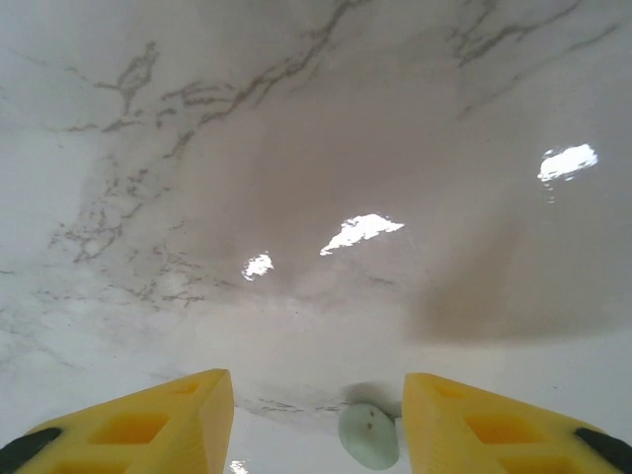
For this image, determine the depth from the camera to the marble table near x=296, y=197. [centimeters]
roughly 9 centimeters

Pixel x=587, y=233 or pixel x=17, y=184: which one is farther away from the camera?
pixel x=17, y=184

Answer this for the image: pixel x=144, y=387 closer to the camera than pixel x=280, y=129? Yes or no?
no

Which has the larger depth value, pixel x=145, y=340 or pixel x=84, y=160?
pixel x=145, y=340

